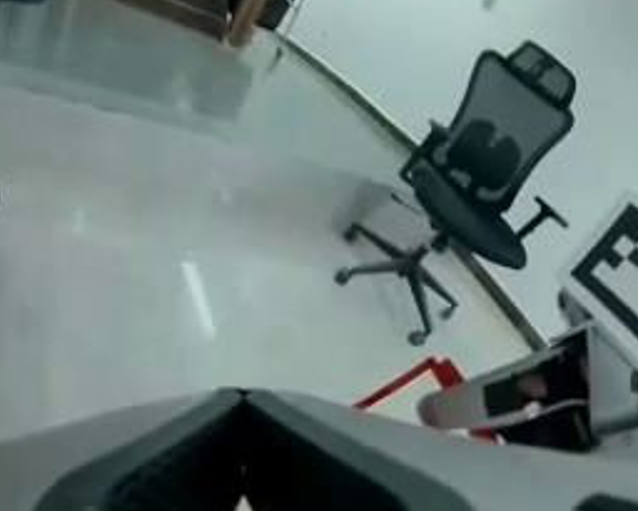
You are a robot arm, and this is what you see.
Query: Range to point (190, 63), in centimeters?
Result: The depth is 184.3 centimeters.
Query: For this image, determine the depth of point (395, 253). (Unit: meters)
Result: About 1.785 meters from the camera.
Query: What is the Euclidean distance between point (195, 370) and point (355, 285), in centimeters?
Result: I get 86.8 centimeters.
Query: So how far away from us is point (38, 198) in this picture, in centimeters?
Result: The camera is 96.4 centimeters from point (38, 198).
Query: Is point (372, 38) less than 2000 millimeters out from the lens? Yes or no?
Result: No
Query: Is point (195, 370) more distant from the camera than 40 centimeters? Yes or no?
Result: Yes
